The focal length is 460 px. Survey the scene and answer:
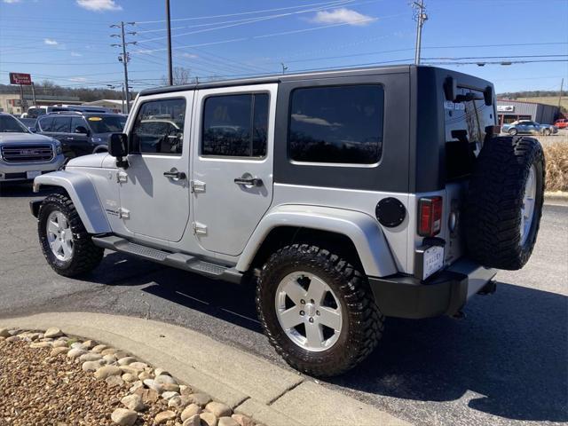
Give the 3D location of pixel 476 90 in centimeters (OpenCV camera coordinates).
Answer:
(151, -96, 361)

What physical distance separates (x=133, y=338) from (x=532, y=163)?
3159mm

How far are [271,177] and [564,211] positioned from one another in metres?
7.55

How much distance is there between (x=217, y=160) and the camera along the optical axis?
3635 millimetres

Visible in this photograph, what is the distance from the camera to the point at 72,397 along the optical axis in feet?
8.55

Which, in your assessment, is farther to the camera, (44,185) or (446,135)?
(44,185)

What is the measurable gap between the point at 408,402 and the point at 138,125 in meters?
3.35

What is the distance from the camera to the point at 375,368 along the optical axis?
3250 millimetres

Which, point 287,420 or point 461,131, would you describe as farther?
point 461,131

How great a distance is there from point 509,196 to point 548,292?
253 centimetres

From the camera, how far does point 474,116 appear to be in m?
3.47

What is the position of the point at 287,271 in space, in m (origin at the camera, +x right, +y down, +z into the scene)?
(0.02, 0.40, 3.12)

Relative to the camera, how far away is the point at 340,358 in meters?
2.95

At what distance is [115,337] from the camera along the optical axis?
3.54 meters

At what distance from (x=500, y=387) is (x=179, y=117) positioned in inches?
127

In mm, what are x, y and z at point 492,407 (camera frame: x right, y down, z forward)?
(1285, 1202, 2824)

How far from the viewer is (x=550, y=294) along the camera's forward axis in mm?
4668

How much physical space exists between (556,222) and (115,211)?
23.1 ft

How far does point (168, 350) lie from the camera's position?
344 centimetres

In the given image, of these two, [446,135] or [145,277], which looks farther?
[145,277]

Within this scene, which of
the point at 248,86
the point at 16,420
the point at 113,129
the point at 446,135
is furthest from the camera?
the point at 113,129

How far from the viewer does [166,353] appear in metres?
3.34

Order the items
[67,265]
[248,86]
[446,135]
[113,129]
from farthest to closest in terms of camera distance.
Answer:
[113,129] → [67,265] → [248,86] → [446,135]
